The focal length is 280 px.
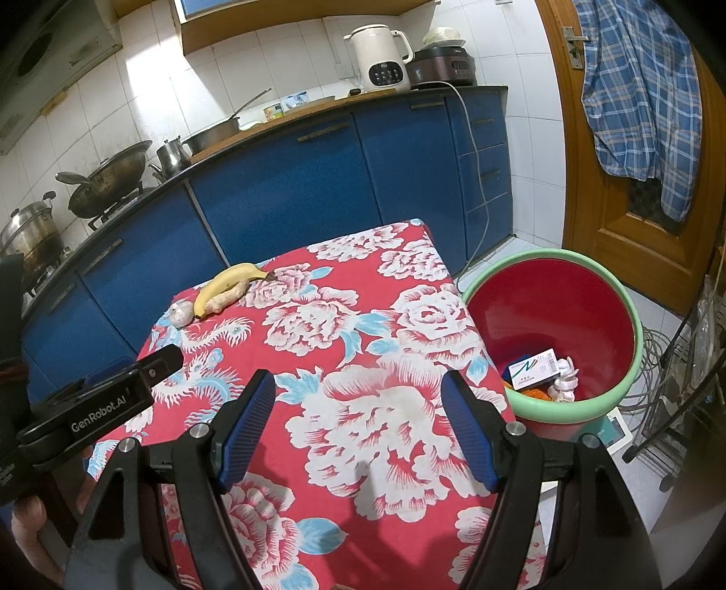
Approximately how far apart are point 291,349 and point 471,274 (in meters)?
1.054

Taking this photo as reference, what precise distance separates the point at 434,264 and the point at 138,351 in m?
0.795

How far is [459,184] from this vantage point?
0.953 metres

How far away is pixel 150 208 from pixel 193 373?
449 millimetres

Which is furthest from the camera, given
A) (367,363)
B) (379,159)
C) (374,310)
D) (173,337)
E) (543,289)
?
(379,159)

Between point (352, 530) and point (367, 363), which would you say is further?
point (367, 363)

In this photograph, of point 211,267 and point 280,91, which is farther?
point 280,91

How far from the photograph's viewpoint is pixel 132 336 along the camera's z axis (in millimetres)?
575

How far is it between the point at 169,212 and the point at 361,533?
703 mm

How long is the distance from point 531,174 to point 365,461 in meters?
1.330

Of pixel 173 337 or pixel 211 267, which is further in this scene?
pixel 211 267

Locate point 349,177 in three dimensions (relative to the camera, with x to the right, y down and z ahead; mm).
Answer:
(-34, -345, 731)

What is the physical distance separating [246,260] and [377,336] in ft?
1.734

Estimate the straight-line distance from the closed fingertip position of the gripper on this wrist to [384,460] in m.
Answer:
0.104

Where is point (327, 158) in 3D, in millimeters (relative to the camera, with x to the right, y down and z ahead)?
(-89, -381, 673)

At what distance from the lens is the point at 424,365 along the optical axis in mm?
247

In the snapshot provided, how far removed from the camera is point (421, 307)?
309 millimetres

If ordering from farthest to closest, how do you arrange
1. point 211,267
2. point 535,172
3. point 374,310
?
point 535,172, point 211,267, point 374,310

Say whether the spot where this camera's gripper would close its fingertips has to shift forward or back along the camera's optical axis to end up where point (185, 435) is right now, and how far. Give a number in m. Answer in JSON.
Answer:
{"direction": "back", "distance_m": 0.063}

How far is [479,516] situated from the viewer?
132 millimetres

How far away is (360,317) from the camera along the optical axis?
1.057 feet

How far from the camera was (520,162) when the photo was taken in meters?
1.021

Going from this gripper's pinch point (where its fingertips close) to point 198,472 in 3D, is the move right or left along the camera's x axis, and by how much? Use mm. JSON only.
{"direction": "left", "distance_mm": 44}

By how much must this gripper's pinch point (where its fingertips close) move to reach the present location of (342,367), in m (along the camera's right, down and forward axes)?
(-0.019, 0.030, 0.142)

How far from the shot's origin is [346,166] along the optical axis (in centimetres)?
71.2

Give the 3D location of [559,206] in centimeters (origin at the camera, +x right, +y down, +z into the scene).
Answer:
(89.8, -42.7, 97.3)

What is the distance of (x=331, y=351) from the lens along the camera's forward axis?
293mm
